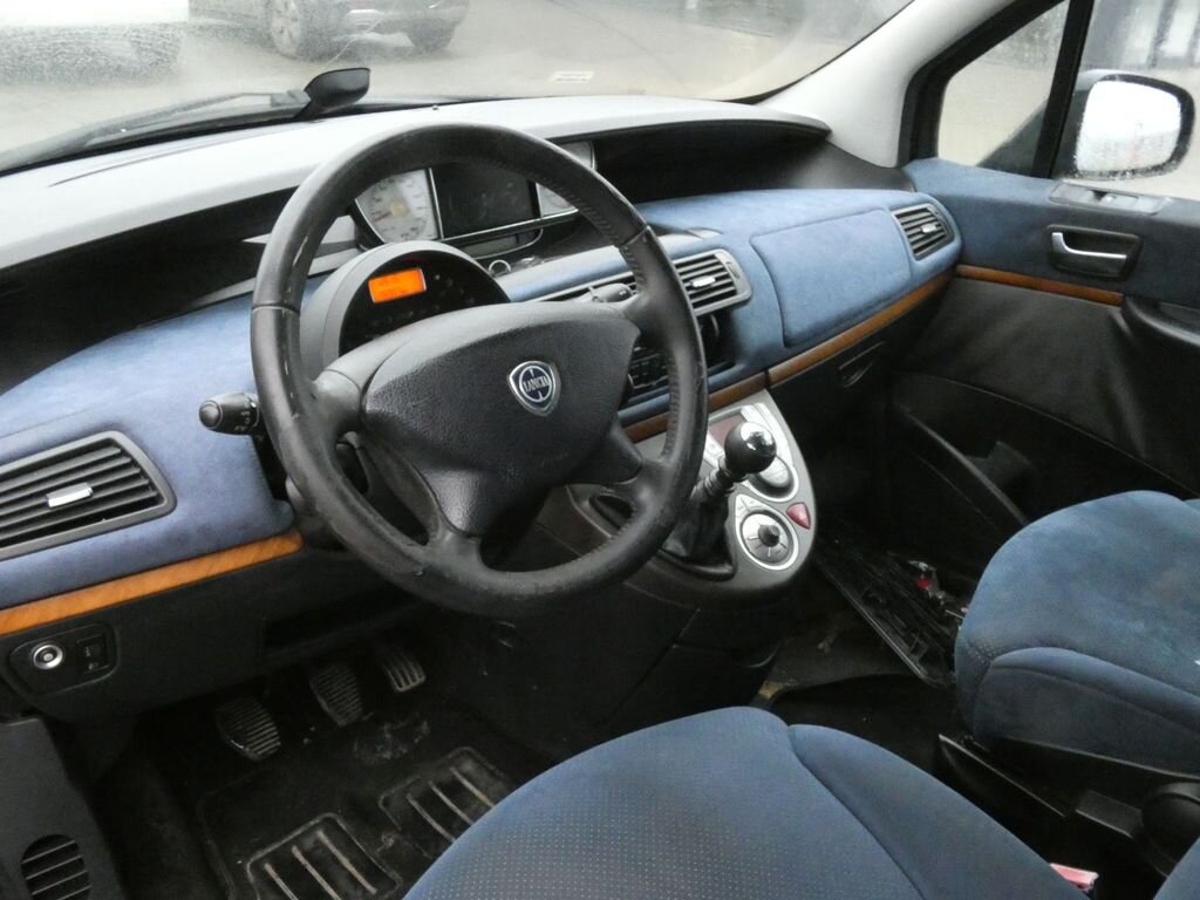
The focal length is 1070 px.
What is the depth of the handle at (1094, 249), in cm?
163.0
